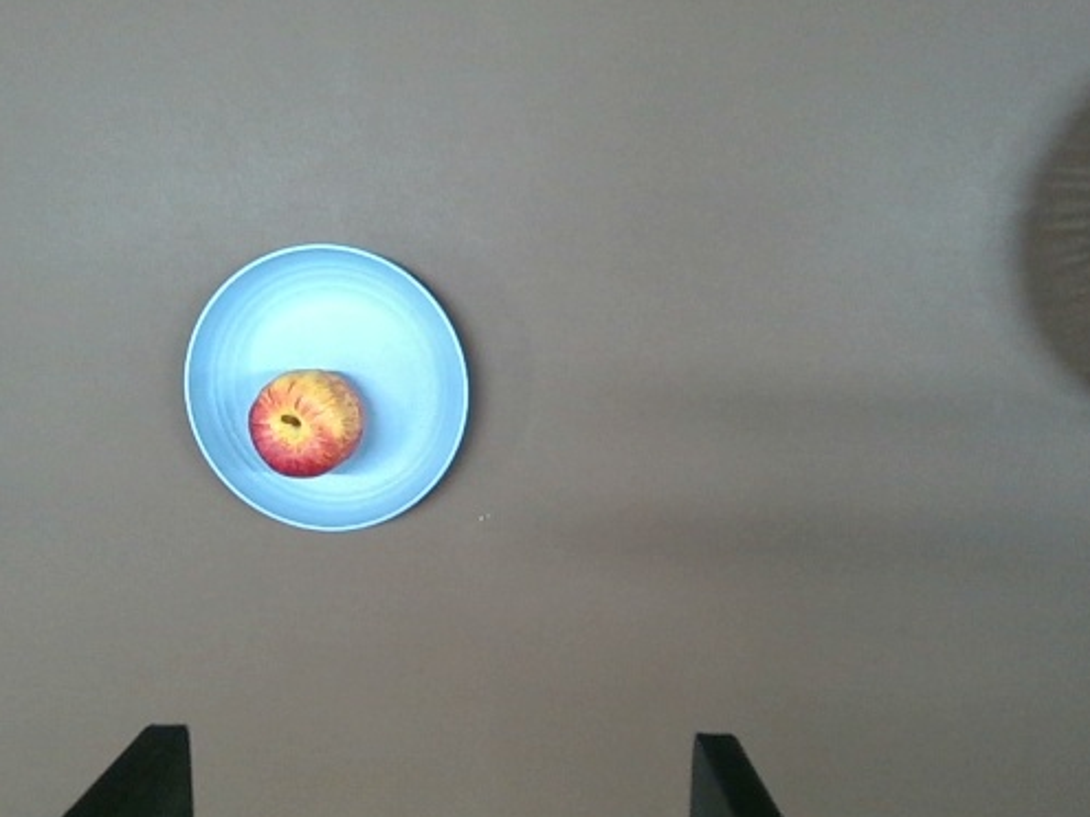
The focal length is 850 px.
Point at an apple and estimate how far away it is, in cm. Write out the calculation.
Pixel: (306, 416)
Edges: (249, 423), (363, 423)
Size in pixels = 363 − 249 = 114 px
Physical size ≈ 7.5 cm
Depth = focal length × physical size ÷ size in pixels = 850 × 7.5 ÷ 114 = 55.9 cm
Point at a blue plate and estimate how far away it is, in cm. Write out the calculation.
Pixel: (337, 308)
Edges: (326, 244), (326, 530)
Size in pixels = 530 − 244 = 286 px
Physical size ≈ 20.1 cm
Depth = focal length × physical size ÷ size in pixels = 850 × 20.1 ÷ 286 = 59.7 cm
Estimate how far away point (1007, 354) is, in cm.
58.5
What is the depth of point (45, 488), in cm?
64.4
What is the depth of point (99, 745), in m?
0.685
